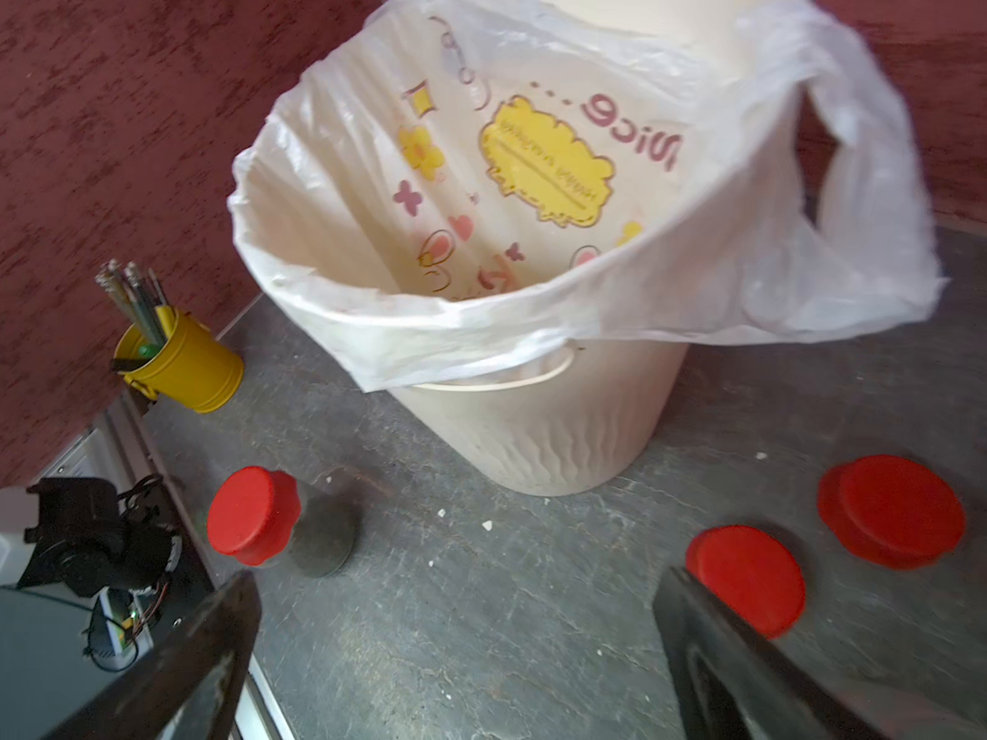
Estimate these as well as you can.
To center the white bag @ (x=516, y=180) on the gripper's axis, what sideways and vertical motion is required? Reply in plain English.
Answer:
4.7 centimetres right and 6.1 centimetres up, then it's aligned.
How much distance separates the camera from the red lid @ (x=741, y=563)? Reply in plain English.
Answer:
Estimated at 29.6 centimetres.
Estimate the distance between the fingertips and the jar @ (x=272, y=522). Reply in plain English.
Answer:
About 27.5 centimetres.
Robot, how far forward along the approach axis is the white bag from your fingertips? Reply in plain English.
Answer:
Around 29.2 centimetres forward.
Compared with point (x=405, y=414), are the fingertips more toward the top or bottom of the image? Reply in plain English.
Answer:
The fingertips are nearer the bottom of the image than point (x=405, y=414).
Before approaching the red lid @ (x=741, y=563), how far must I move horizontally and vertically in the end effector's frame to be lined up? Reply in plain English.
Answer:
In the gripper's own frame, pointing the fingers straight at the red lid @ (x=741, y=563) calls for a shift of 20.4 centimetres right and 16.4 centimetres down.
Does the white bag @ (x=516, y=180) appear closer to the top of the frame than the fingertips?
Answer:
Yes.
